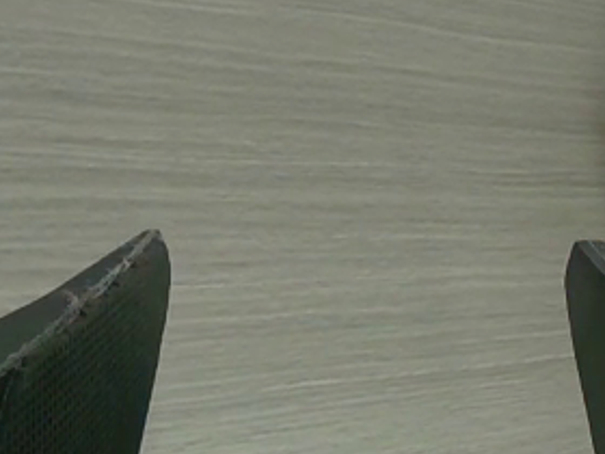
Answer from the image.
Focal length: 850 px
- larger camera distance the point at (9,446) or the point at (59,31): the point at (59,31)
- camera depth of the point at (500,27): 567 mm
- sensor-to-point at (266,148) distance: 466 mm
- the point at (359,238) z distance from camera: 471 mm
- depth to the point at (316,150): 478 mm
